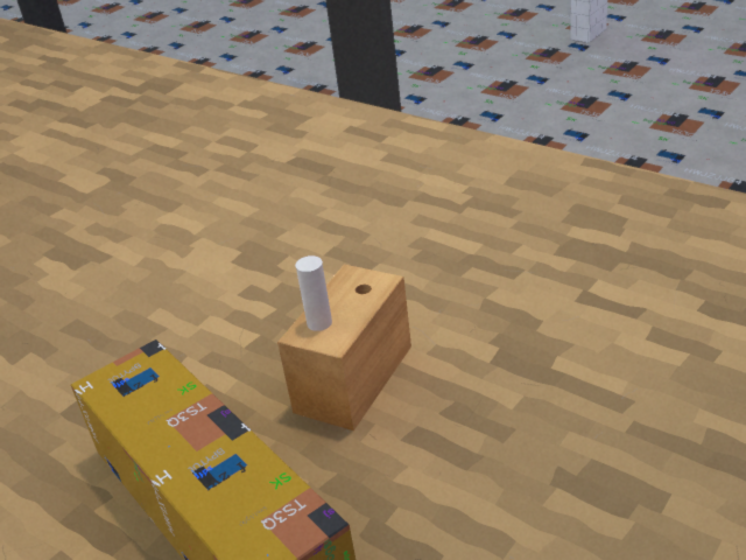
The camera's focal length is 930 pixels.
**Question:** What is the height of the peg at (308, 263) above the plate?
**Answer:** 43 mm.

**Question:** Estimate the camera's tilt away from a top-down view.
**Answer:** 54 deg.

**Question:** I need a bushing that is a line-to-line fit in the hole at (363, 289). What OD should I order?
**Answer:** 10 mm.

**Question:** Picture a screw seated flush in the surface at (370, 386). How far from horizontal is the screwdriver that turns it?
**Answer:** 0 deg.

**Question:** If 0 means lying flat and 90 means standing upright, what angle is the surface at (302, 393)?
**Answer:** 90 deg.

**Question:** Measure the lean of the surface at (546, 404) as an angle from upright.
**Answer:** 90 deg.

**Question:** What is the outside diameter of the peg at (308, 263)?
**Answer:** 15 mm.

